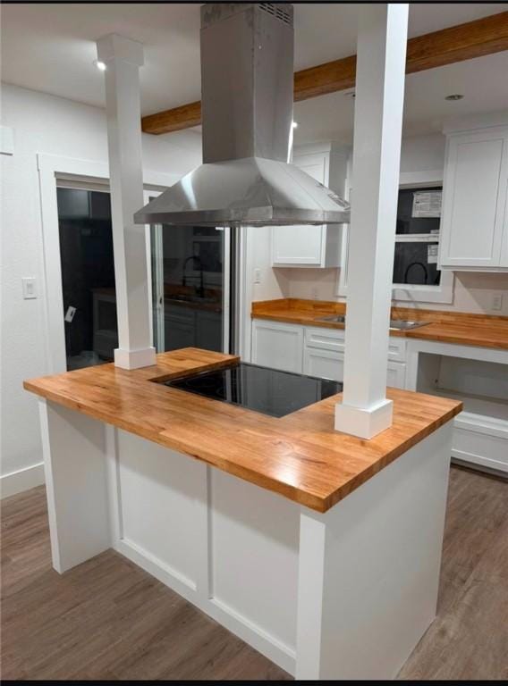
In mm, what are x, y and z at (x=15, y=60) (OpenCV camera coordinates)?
(-1153, -1370, 2277)

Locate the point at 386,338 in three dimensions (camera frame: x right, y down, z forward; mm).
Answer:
(434, -13, 1539)

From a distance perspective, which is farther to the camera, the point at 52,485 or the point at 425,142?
the point at 425,142

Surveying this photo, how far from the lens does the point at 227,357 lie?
8.34 feet

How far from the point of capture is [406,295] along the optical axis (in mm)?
3900

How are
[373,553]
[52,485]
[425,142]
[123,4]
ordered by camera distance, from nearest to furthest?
[373,553], [123,4], [52,485], [425,142]

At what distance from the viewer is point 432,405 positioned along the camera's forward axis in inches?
70.6

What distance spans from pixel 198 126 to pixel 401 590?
10.3ft

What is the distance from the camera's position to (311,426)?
1.61 m

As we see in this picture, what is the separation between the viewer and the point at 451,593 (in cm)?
212

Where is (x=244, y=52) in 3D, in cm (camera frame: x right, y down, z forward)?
(-3, -108, 174)

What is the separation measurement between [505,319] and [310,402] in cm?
223

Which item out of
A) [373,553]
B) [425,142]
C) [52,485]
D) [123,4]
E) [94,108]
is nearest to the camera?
[373,553]

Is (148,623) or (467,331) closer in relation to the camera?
(148,623)

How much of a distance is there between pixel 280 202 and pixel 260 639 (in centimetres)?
158

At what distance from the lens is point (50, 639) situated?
6.06 ft

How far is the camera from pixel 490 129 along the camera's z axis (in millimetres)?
3080

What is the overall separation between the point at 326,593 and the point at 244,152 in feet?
4.96

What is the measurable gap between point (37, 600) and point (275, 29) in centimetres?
254

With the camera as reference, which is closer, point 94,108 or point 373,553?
point 373,553

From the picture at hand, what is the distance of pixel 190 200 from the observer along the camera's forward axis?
1730 millimetres

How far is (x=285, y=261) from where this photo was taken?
4254mm

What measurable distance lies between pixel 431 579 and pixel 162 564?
1.16 meters
